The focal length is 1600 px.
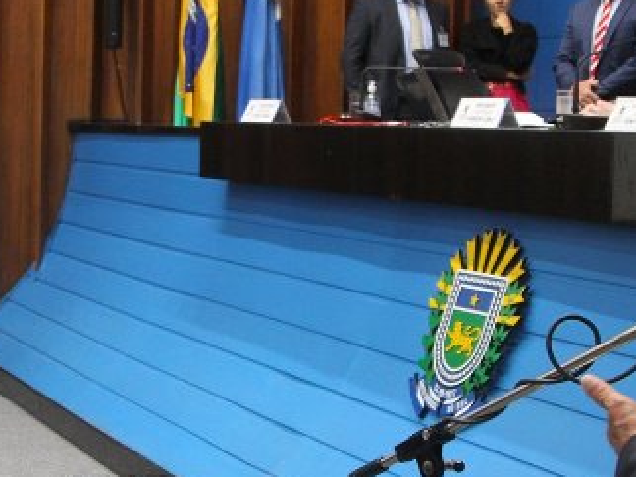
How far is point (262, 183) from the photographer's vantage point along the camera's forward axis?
4547 millimetres

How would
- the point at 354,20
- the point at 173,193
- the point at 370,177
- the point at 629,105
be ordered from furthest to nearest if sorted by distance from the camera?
the point at 354,20
the point at 173,193
the point at 370,177
the point at 629,105

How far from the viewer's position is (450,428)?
6.29 feet

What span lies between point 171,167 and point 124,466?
4.27 feet

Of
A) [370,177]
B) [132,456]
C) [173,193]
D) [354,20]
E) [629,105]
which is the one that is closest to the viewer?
[629,105]

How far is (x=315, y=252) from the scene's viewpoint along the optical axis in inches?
166

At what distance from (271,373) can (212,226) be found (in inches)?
35.2

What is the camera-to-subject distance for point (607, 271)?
299 centimetres

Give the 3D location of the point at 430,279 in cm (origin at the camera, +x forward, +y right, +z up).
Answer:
(360, 25, -9)

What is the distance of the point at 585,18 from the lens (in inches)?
228

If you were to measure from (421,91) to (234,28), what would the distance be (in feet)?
9.66

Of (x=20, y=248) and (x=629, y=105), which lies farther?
(x=20, y=248)

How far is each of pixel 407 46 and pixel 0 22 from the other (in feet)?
5.99

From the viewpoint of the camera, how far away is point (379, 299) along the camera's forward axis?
379cm

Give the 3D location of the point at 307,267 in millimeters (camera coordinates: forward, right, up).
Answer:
(4253, -29, -78)

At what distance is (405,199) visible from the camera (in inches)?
143

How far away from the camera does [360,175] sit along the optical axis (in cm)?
391

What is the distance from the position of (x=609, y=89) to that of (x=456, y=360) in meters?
2.31

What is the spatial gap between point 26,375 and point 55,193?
1.30 m

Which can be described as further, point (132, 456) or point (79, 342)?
point (79, 342)

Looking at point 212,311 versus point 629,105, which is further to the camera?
point 212,311

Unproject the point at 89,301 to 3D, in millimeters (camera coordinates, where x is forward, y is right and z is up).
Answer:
(5920, -852, -234)

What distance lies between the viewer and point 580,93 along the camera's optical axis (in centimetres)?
489
